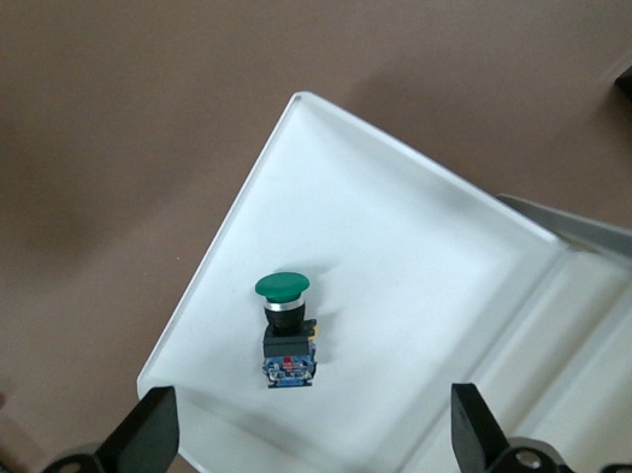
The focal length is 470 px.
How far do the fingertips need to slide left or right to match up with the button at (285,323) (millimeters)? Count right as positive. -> -28
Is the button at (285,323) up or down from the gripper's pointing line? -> down
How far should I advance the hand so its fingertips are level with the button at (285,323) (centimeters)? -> 15.8
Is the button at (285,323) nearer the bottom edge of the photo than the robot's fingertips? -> no
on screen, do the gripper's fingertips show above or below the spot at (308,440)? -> above
